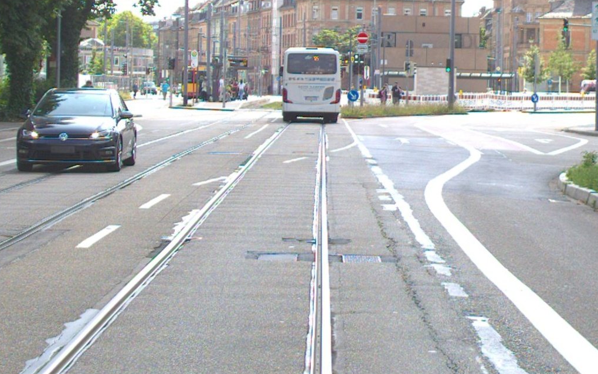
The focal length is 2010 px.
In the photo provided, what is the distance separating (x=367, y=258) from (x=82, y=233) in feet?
11.2

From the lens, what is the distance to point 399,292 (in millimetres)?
15423

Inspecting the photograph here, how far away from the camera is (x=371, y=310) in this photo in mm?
14159

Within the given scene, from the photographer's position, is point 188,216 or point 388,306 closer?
point 388,306

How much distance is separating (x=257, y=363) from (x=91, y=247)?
8084 millimetres

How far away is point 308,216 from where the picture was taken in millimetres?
23779

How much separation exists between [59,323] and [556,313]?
360cm

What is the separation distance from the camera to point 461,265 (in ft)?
59.1

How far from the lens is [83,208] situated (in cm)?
2449

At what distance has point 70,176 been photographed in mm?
31806

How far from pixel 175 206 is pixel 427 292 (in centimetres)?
984

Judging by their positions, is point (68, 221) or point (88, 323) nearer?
point (88, 323)

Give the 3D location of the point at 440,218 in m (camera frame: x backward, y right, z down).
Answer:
(-24.08, 1.70, 0.37)

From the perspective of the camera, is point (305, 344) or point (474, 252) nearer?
point (305, 344)

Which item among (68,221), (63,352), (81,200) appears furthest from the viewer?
(81,200)

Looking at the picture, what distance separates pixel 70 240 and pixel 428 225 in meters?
4.68

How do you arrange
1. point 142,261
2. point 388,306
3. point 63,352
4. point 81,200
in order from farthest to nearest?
point 81,200
point 142,261
point 388,306
point 63,352

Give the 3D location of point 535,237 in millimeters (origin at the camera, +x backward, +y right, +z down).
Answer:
(-21624, 2550, 545)

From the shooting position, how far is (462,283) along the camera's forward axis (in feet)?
53.2

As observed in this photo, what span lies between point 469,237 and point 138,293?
6.92 m

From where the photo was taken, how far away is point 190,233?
835 inches

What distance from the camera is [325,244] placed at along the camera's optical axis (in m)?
20.0

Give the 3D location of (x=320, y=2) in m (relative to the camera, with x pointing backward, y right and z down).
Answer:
(-77.50, 0.83, -7.11)
